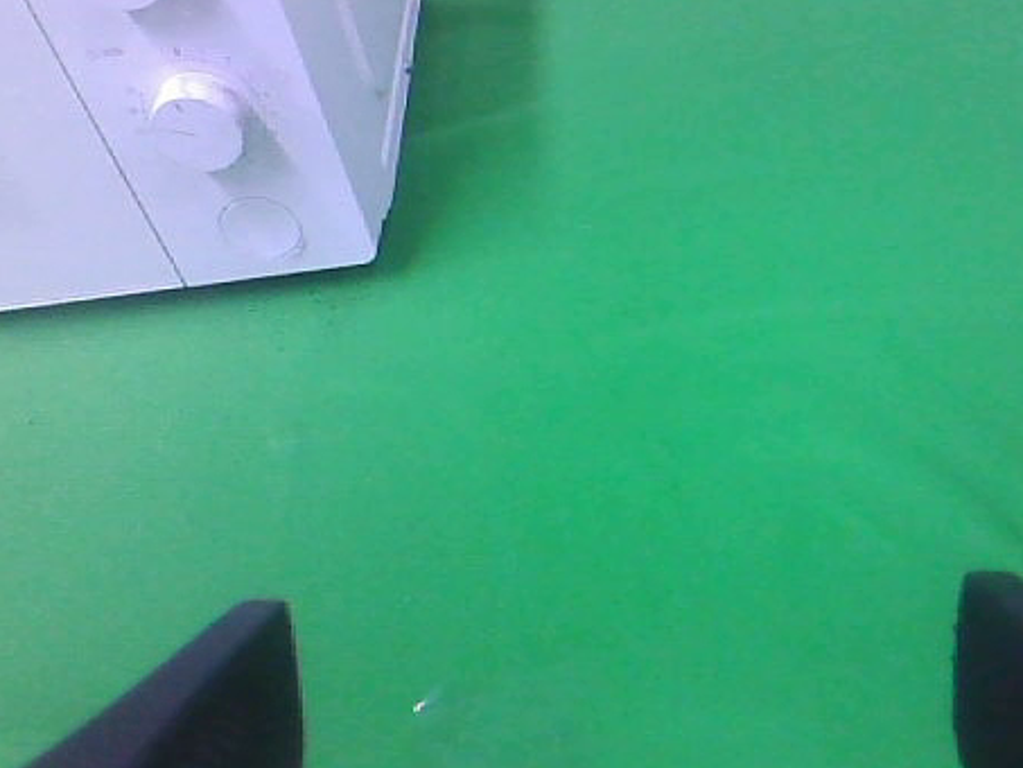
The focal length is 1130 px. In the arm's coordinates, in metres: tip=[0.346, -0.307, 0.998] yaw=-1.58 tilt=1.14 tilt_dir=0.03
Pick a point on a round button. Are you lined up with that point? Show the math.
Round button: pixel (256, 227)
Where the gripper would land if lowered vertically: below the picture
Gap right in the picture ≈ -0.167 m
Gap up in the picture ≈ 0.340 m
Picture right, in the arm's axes = (cos(yaw), sin(yaw)) = (cos(-1.58), sin(-1.58)) = (-0.009, -1.000)
Picture up, in the arm's axes = (-sin(yaw), cos(yaw)) = (1.000, -0.009)
Move = gap right · picture right + gap up · picture up = -0.167 · (-0.009, -1.000) + 0.340 · (1.000, -0.009) = (0.342, 0.164) m
Target = tip + move = (0.346, -0.307) + (0.342, 0.164) = (0.688, -0.143) m
Length of the move = √(0.342² + 0.164²) = 0.379 m
Lined up (within 0.02 m)? 0.379 ≥ 0.02, so no
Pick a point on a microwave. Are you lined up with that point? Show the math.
Microwave: pixel (150, 59)
Where the gripper would land if lowered vertically: below the picture
Gap right in the picture ≈ -0.183 m
Gap up in the picture ≈ 0.337 m
Picture right, in the arm's axes = (cos(yaw), sin(yaw)) = (cos(-1.58), sin(-1.58)) = (-0.009, -1.000)
Picture up, in the arm's axes = (-sin(yaw), cos(yaw)) = (1.000, -0.009)
Move = gap right · picture right + gap up · picture up = -0.183 · (-0.009, -1.000) + 0.337 · (1.000, -0.009) = (0.339, 0.180) m
Target = tip + move = (0.346, -0.307) + (0.339, 0.180) = (0.685, -0.127) m
Length of the move = √(0.339² + 0.180²) = 0.384 m
Lined up (within 0.02 m)? 0.384 ≥ 0.02, so no
